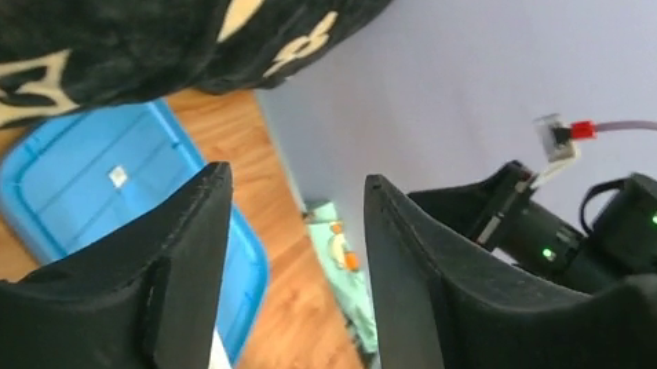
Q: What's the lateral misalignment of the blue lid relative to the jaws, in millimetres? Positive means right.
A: -209
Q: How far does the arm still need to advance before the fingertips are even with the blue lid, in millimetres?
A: 215
